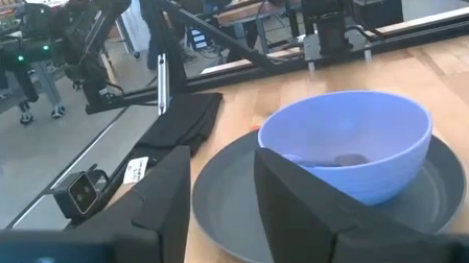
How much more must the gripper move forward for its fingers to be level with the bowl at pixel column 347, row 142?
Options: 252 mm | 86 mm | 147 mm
252 mm
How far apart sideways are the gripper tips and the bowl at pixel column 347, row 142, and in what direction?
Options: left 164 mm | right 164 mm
right 164 mm
